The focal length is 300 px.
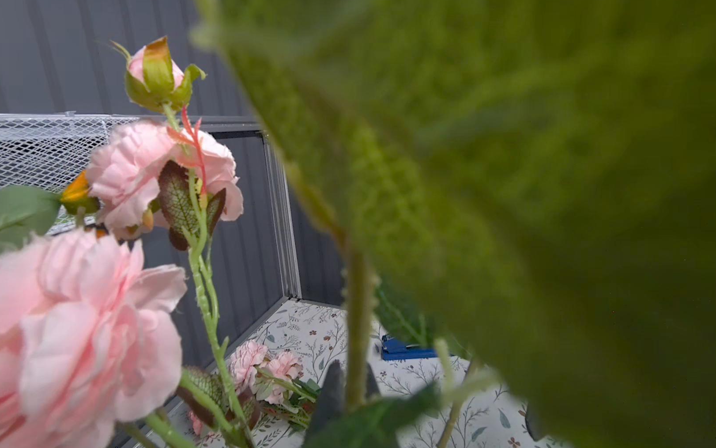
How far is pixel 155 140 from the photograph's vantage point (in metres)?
0.140

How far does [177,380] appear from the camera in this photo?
0.107 m

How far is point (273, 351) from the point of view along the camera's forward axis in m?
0.643

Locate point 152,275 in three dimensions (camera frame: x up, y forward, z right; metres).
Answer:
(-0.018, 0.107, -0.076)

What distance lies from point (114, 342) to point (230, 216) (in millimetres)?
104

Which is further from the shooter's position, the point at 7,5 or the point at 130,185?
the point at 7,5

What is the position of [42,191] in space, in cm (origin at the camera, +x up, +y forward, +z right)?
(1.5, 13.6, -15.2)

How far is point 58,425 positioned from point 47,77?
1.564ft

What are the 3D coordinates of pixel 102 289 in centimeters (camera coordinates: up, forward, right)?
(-1.9, 9.0, -8.0)

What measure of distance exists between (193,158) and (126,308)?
0.079m

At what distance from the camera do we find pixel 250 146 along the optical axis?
0.706 m

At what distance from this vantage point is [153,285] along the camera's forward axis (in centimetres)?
10.8

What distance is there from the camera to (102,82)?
0.408 m

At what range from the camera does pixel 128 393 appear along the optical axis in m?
0.093

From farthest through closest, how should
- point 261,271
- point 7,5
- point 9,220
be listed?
point 261,271
point 7,5
point 9,220

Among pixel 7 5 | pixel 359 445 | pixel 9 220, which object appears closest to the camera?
pixel 359 445

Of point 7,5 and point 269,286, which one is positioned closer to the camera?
point 7,5

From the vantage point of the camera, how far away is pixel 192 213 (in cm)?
15.4

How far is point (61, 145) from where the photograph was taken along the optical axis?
346 mm

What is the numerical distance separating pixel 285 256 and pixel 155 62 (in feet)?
2.427

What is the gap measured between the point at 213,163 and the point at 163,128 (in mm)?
28

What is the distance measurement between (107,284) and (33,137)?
0.401 meters

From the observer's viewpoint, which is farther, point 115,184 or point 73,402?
point 115,184
